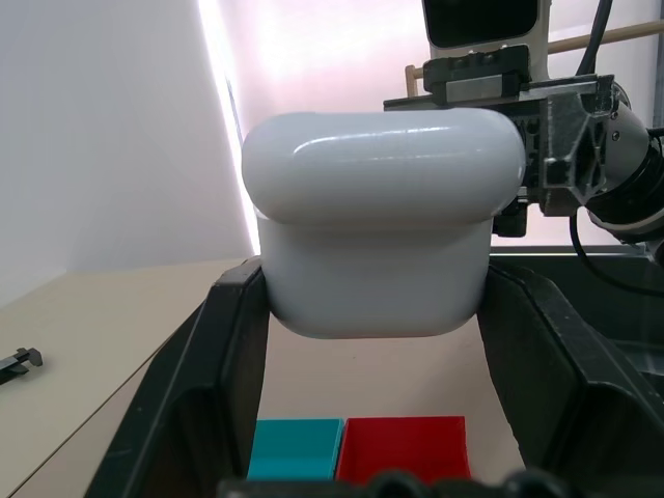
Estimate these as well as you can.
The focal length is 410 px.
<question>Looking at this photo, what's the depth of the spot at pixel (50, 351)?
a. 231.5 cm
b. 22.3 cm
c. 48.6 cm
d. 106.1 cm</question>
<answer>c.</answer>
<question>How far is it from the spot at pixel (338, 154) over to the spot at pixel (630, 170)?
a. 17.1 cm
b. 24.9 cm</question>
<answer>b.</answer>
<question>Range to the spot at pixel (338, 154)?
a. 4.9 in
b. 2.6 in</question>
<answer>b.</answer>
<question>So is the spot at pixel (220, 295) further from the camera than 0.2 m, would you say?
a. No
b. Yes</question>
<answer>a.</answer>
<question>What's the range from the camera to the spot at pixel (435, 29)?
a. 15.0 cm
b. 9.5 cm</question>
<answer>a.</answer>
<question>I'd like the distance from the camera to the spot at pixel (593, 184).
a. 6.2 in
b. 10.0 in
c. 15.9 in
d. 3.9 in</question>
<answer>d.</answer>
